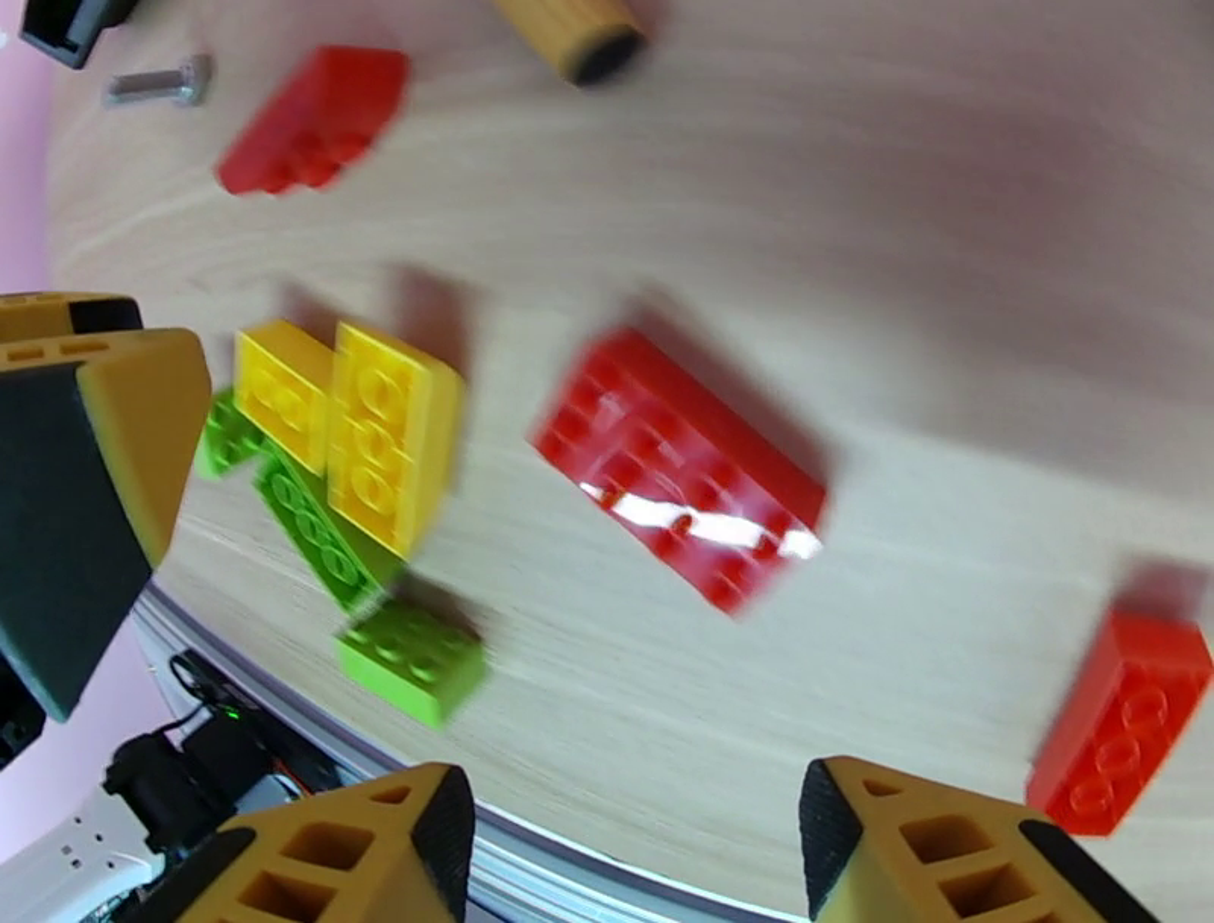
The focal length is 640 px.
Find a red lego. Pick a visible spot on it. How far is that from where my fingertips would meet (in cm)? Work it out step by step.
Where the fingertips would meet: pixel (642, 795), depth ≈ 9.0 cm
Red lego: pixel (638, 434), depth ≈ 13.5 cm
Ahead = object depth - fingertip depth = 13.5 - 9.0 = 4.5 cm
Right of the fingertips ≈ 0.0 cm
Down from the fingertips ≈ -5.8 cm
Distance = sqrt(ahead^2 + right^2 + down^2) = sqrt(4.5^2 + 0.0^2 + (-5.8)^2) = 7.3 cm
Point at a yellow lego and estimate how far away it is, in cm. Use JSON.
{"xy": [284, 369], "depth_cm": 17.7}
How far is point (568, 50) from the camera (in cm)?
10.5
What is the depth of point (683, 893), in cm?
25.2
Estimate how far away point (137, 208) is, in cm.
23.0
